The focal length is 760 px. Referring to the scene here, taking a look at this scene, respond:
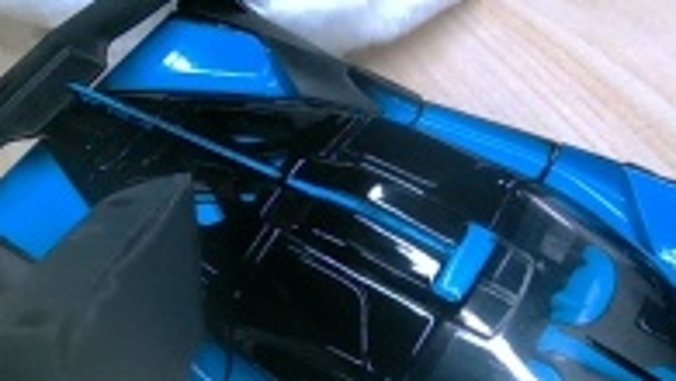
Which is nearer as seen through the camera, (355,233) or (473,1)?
(355,233)

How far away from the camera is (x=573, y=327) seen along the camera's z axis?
0.098 metres

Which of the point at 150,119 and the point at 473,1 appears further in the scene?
the point at 473,1

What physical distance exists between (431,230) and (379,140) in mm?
19

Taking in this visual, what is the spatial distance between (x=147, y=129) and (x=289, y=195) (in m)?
0.033

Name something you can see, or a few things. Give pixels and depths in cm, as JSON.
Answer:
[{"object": "glossy blue-and-black toy car", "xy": [431, 337], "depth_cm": 9.6}]

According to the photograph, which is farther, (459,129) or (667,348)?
(459,129)

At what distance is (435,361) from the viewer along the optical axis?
95 millimetres

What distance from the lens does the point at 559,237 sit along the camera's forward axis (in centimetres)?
10.5

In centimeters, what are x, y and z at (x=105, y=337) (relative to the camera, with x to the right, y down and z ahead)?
(-2.0, 1.3, 6.7)

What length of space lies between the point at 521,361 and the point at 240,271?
3.9 centimetres

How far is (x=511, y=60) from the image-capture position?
163mm

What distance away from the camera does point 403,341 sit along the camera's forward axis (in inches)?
3.78

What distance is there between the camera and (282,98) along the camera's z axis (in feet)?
0.421

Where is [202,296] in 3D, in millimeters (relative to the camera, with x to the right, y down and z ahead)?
(-17, 13, 97)

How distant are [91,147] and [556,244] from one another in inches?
3.02

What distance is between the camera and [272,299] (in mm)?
102

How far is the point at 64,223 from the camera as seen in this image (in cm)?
11.1
